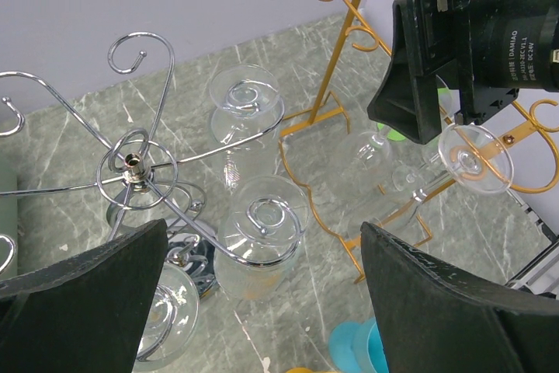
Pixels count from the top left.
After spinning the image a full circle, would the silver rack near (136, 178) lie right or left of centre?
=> left
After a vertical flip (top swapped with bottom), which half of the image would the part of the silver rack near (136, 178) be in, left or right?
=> left
